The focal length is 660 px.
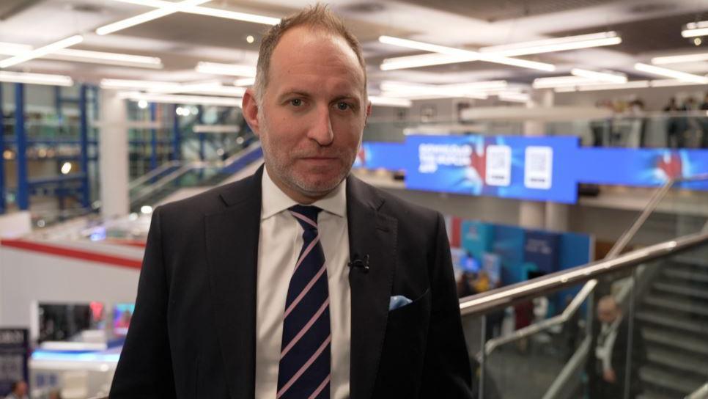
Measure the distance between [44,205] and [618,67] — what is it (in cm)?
2241

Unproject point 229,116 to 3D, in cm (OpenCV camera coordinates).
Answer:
(-577, -384, 3031)

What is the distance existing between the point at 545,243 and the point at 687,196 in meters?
6.03

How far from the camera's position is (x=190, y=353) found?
1171mm

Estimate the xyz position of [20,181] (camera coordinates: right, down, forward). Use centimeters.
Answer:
(-1001, -54, 1973)

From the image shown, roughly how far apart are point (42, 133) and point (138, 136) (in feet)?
18.7

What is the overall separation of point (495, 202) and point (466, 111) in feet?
32.4

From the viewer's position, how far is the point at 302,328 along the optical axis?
3.84ft

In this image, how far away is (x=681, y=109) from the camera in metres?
14.5

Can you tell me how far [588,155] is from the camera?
1294 cm

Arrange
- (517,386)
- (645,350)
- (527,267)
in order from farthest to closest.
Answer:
(527,267), (645,350), (517,386)

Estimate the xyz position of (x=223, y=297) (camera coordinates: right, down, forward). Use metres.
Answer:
(-0.23, 0.17, 1.16)

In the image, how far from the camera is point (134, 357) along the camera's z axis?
1.19 meters

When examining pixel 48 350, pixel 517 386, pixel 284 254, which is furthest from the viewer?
pixel 48 350

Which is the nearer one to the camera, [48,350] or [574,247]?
[48,350]

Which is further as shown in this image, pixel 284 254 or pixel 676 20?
pixel 676 20

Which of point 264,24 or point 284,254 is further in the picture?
point 264,24

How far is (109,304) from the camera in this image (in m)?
9.32

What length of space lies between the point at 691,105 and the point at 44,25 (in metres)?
12.9

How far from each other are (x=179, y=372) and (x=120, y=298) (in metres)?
8.53

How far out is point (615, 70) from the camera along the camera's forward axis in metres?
16.8

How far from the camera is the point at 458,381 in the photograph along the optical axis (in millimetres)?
1318

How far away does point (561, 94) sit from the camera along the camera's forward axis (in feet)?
75.9
